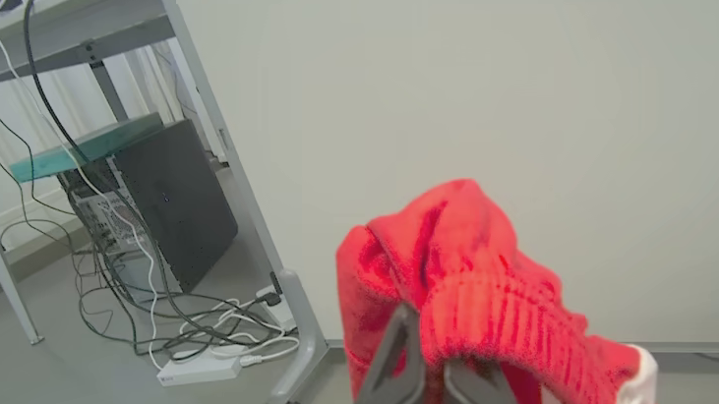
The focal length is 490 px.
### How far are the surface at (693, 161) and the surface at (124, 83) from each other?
2.57 m

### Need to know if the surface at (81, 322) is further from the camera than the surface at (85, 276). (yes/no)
no

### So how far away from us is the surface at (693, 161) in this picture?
0.56 m

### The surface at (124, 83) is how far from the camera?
2.55 m

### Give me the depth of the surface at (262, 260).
1.67 m

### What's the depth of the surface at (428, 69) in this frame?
0.64 m

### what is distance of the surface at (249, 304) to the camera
1.27 m

